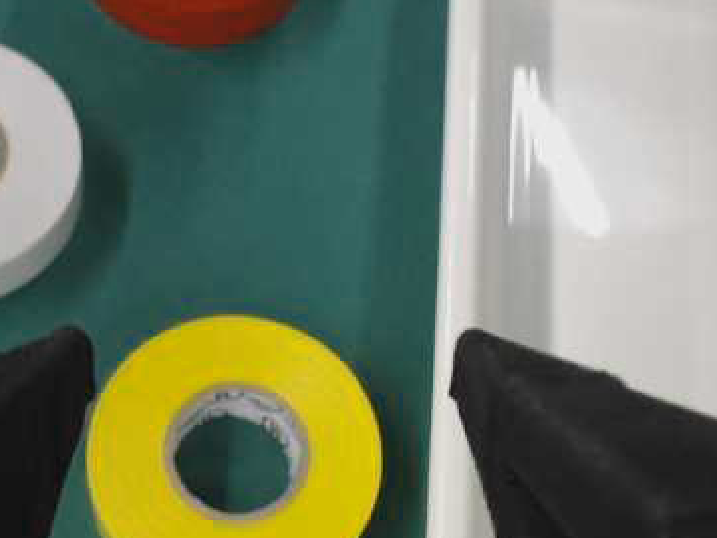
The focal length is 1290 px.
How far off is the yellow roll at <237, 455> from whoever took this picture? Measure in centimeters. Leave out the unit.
34
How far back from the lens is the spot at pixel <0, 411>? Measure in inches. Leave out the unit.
5
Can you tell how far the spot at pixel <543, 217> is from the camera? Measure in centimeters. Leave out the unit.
38
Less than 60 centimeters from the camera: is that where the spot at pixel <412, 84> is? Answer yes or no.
Yes
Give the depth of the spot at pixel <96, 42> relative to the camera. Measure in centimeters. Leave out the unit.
39
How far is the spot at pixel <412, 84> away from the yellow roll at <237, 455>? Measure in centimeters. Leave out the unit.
13
